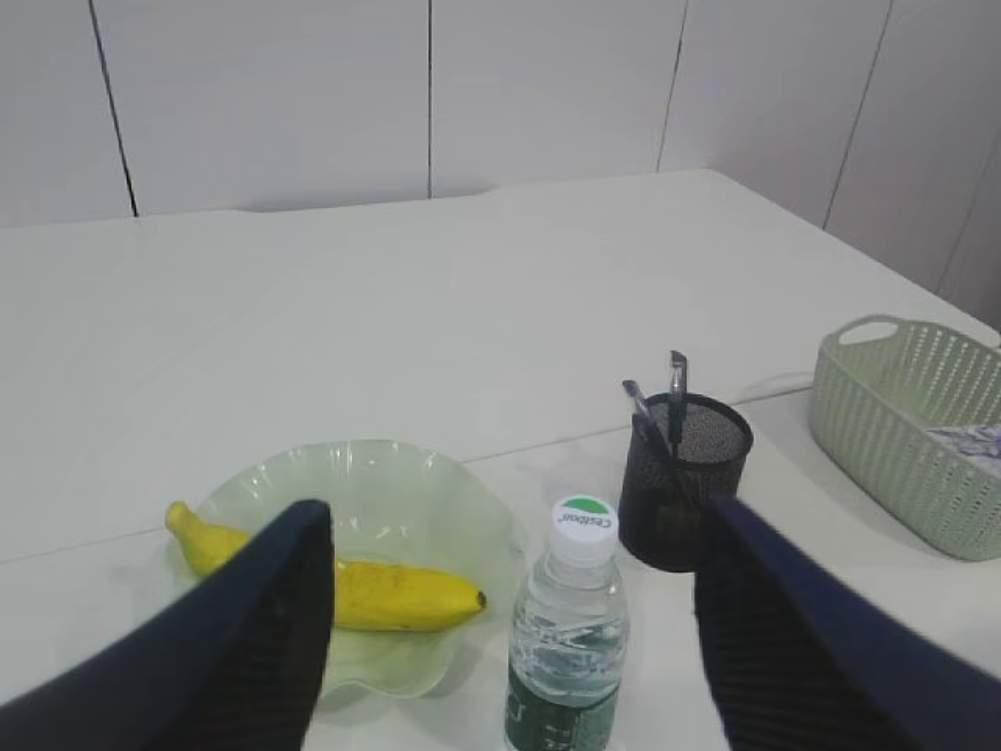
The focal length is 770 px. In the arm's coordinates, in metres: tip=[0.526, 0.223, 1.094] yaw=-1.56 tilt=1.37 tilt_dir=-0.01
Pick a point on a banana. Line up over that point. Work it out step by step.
Banana: pixel (383, 592)
Where the gripper would land: below the image
Error right in the image ≈ -0.050 m
Error up in the image ≈ 0.240 m
Image right, in the arm's axes = (cos(yaw), sin(yaw)) = (cos(-1.56), sin(-1.56)) = (0.011, -1.000)
Image up, in the arm's axes = (-sin(yaw), cos(yaw)) = (1.000, 0.011)
Move = error right * image right + error up * image up = -0.050 * (0.011, -1.000) + 0.240 * (1.000, 0.011) = (0.239, 0.053) m
Goal = tip + move = (0.526, 0.223) + (0.239, 0.053) = (0.765, 0.276) m
Length of the move = sqrt(0.239^2 + 0.053^2) = 0.245 m
Lined up already (within 0.02 m)? 0.245 >= 0.02, so no
